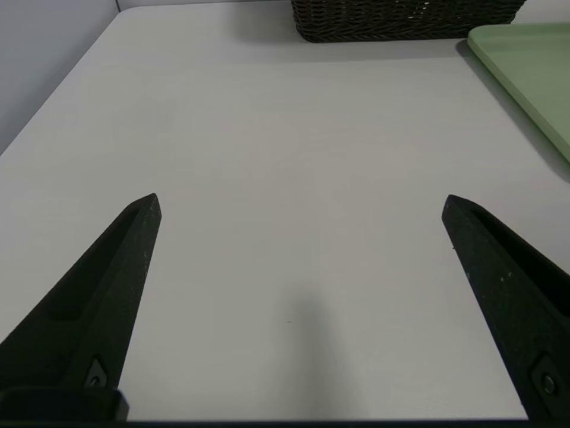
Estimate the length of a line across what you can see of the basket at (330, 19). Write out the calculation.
Real size: about 23.9 cm
Edge pixels: (295, 21), (510, 21)
Size in the image = 510 - 295 = 215 px
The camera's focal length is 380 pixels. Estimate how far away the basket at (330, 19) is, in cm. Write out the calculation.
Distance from the camera = focal length * real size / size in the image = 380 * 23.9 / 215 = 42.2 cm
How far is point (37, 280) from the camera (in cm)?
21.9
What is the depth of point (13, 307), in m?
0.208
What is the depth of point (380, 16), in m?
0.413
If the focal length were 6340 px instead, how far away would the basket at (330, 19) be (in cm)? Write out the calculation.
Distance from the camera = focal length * real size / size in the image = 6340 * 23.9 / 215 = 704.8 cm
